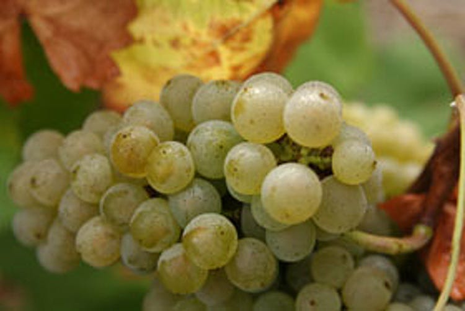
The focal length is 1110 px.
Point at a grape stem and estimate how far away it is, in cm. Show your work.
Location: (392, 242)
Edges: (345, 236), (429, 239)
Span in pixels = sqrt((429 - 345)^2 + (239 - 236)^2) = 84 px
True span: about 2.2 cm
Distance from the camera = focal length * true span / span in pixels = 1110 * 2.2 / 84 = 29.1 cm
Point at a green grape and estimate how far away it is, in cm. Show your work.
Location: (312, 115)
Edges: (311, 147), (314, 82)
Span in pixels = sqrt((314 - 311)^2 + (147 - 82)^2) = 65 px
True span: about 1.5 cm
Distance from the camera = focal length * true span / span in pixels = 1110 * 1.5 / 65 = 25.6 cm
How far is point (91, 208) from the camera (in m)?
0.287
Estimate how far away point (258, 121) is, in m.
0.256
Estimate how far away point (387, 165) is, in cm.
36.2
